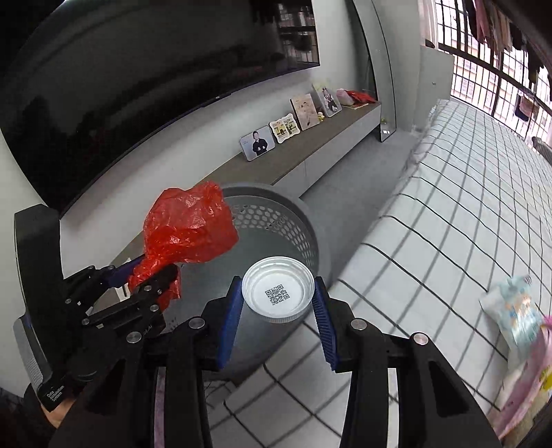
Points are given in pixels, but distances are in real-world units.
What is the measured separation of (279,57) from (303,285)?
105.3cm

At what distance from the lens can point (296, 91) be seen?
1021mm

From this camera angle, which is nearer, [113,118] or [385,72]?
[113,118]

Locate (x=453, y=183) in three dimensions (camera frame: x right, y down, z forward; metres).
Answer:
(0.252, -0.074, 0.218)

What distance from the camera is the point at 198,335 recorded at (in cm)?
7.1

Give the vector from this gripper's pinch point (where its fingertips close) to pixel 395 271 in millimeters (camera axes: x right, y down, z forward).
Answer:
(103, -4, 36)

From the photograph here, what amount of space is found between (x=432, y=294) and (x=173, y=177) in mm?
916

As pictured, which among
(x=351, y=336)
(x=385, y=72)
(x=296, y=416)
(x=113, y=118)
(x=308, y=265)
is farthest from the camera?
(x=385, y=72)

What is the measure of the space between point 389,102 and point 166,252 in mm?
2166

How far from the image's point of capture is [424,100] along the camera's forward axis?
4.411ft

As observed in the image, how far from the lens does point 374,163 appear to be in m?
1.382

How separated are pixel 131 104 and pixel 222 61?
1.230 ft

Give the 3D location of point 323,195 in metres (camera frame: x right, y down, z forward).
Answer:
(0.278, -0.236, 1.239)

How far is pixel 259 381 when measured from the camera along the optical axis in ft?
0.429

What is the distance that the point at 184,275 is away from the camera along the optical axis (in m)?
0.330

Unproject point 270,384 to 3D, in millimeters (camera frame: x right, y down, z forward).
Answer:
(-4, 110, 128)

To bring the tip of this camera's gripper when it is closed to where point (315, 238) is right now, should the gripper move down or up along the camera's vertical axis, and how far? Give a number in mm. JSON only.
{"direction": "up", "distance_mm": 32}

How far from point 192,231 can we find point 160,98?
2.142 feet

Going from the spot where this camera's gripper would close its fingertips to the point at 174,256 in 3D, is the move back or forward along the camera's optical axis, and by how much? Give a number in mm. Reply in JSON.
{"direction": "forward", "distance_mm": 43}

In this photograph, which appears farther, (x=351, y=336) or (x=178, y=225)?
(x=178, y=225)

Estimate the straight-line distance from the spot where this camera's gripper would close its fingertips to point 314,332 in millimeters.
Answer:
50

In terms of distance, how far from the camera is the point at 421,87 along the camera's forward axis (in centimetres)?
126.3

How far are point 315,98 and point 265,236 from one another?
44.45 inches

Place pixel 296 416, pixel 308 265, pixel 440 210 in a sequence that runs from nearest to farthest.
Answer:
pixel 296 416, pixel 440 210, pixel 308 265

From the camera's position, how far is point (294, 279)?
0.410 ft

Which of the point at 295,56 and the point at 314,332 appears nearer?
the point at 314,332

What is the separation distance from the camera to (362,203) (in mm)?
1166
